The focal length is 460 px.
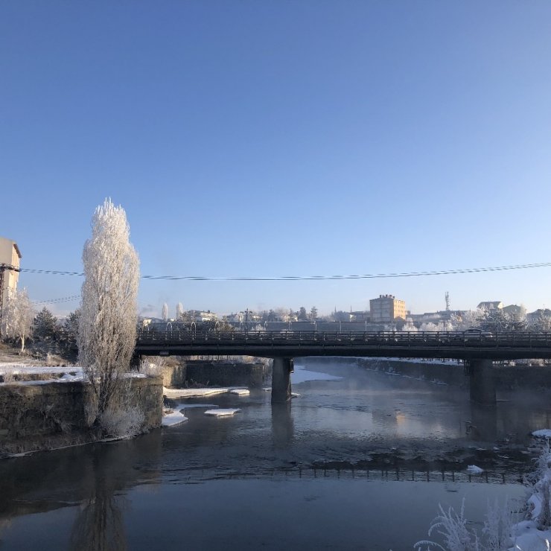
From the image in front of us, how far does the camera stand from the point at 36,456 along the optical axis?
2258 centimetres

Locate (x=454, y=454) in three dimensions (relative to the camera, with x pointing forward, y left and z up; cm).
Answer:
(2506, -974, -974)

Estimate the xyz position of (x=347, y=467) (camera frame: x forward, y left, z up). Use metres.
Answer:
(22.31, -3.48, -9.28)

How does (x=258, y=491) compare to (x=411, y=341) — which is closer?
(x=258, y=491)

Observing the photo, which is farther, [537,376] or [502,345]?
[537,376]

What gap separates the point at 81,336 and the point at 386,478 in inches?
770

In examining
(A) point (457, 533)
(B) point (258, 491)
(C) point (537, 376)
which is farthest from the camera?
(C) point (537, 376)

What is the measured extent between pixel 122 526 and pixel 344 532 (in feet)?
22.5

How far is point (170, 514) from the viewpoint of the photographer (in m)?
15.3

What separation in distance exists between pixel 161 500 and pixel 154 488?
1685mm

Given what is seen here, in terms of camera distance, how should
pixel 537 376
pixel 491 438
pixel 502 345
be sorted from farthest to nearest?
pixel 537 376, pixel 502 345, pixel 491 438

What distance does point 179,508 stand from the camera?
15.9m

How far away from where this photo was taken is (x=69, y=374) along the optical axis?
29875 mm

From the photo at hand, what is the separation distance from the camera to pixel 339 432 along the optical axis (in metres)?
31.3

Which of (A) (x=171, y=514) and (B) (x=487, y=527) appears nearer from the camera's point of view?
(B) (x=487, y=527)

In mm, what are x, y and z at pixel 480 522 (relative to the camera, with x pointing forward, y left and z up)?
(14547, -6476, -7792)

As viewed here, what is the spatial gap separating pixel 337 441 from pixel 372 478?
7937mm

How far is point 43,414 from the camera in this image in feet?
80.0

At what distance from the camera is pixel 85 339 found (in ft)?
93.2

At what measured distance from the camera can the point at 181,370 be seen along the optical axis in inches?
2473

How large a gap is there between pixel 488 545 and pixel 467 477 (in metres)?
12.2

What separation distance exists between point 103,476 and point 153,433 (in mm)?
10554

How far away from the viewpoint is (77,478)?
1941cm
